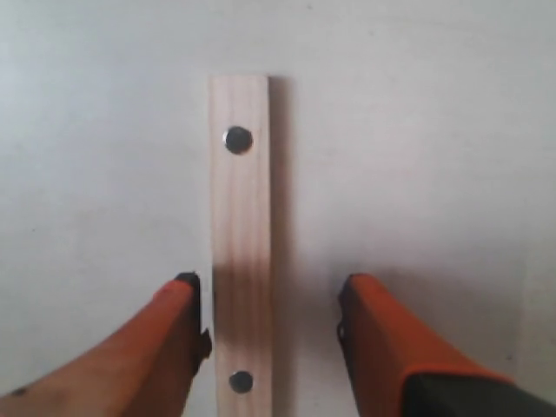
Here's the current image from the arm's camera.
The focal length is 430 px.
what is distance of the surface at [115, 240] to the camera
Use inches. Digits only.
5.2
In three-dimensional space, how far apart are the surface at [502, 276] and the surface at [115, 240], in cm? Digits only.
11.6
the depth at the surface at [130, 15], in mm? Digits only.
121
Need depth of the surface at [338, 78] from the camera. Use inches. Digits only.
4.7
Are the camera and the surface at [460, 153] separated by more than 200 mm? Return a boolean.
False
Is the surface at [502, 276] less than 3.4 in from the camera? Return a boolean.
False
